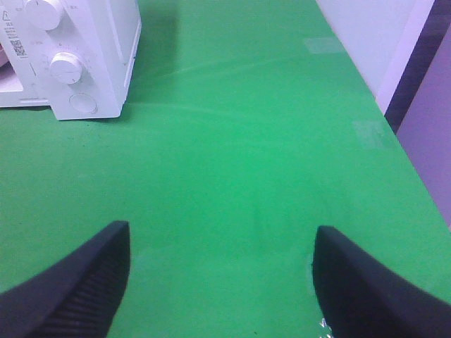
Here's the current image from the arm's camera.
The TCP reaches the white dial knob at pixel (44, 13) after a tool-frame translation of 19.0 centimetres to the left, 7.9 centimetres up and 31.7 centimetres forward.
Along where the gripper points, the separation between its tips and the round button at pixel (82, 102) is 39.0 centimetres.
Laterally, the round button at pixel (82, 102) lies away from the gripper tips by 19.2 centimetres to the left.
